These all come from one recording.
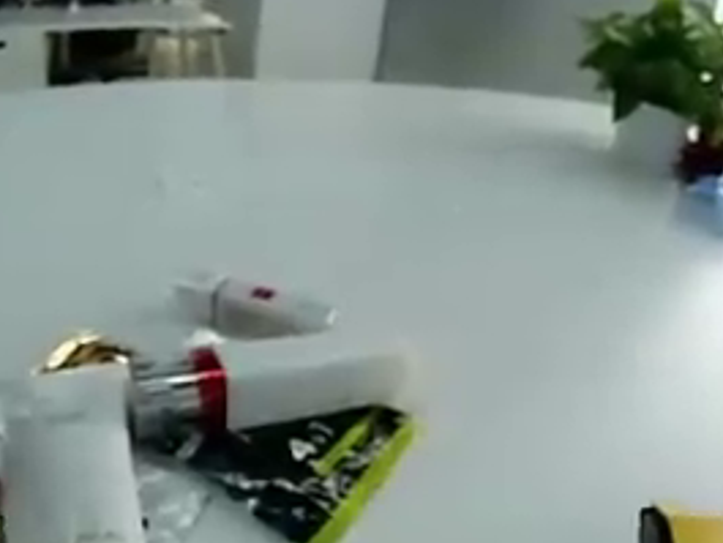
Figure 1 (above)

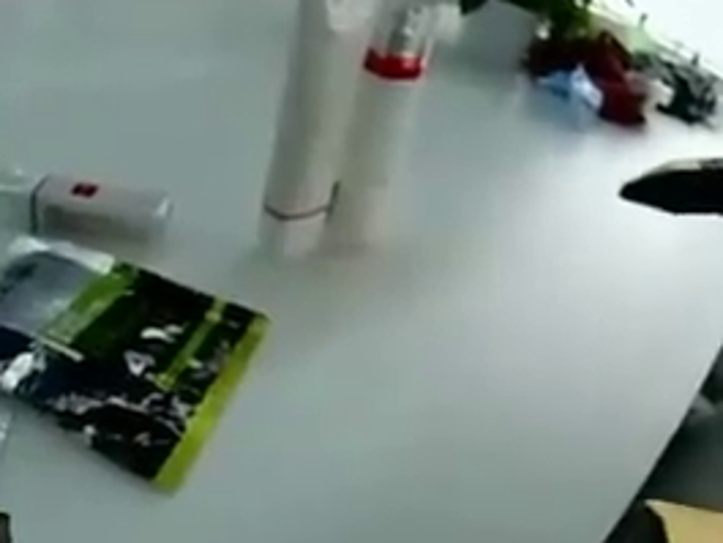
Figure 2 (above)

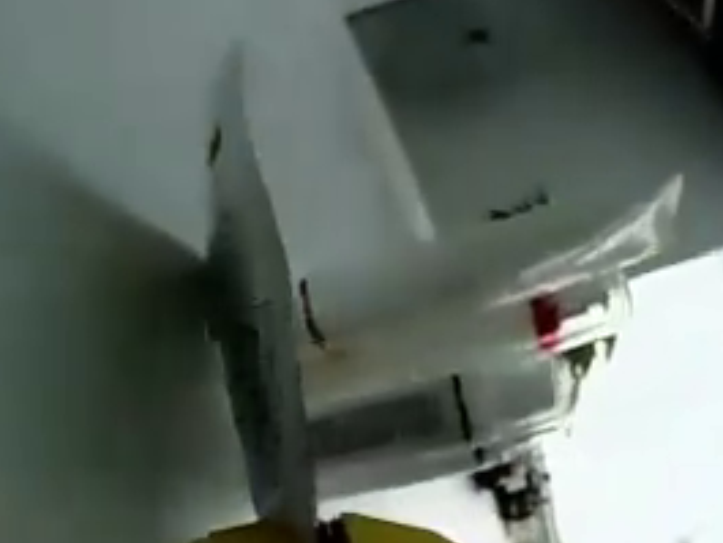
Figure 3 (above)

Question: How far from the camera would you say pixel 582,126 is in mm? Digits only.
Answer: 2765

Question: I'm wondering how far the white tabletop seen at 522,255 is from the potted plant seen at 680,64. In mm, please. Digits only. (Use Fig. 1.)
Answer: 576

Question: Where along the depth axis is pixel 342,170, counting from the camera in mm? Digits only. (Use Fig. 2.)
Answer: 352

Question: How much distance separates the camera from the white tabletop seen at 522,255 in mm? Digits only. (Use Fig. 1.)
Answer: 569

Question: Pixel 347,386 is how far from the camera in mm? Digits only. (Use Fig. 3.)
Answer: 248

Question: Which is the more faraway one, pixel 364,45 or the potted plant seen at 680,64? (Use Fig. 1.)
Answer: pixel 364,45

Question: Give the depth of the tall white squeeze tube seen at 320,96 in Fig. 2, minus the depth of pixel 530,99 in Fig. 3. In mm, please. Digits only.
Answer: -2616

